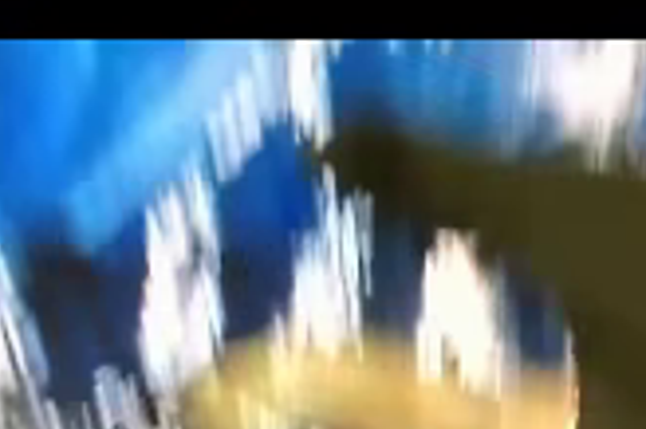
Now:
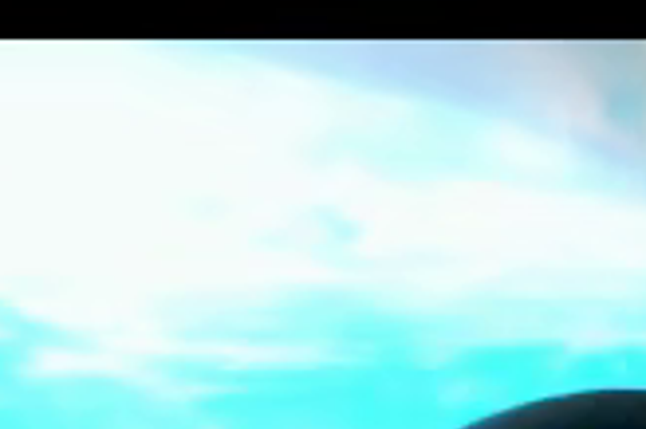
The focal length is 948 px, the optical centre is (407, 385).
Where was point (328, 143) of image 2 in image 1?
out of view
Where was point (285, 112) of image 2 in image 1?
out of view
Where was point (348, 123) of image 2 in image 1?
out of view
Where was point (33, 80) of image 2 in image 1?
out of view
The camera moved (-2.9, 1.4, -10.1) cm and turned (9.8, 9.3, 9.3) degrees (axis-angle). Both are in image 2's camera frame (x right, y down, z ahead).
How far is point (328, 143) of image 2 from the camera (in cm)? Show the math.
In image 1: out of view, so can't triangulate
Depth by eye ≈ 44.1 cm
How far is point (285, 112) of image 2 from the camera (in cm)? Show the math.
In image 1: out of view, so can't triangulate
Depth by eye ≈ 43.7 cm
